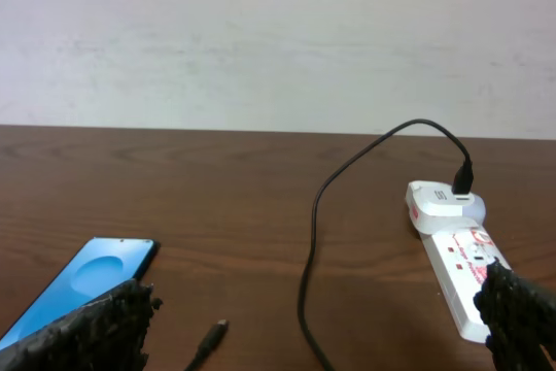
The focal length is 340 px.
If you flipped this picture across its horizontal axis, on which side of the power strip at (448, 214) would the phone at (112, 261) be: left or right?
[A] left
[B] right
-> A
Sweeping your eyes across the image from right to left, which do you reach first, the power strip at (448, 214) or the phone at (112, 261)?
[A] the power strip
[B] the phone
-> A
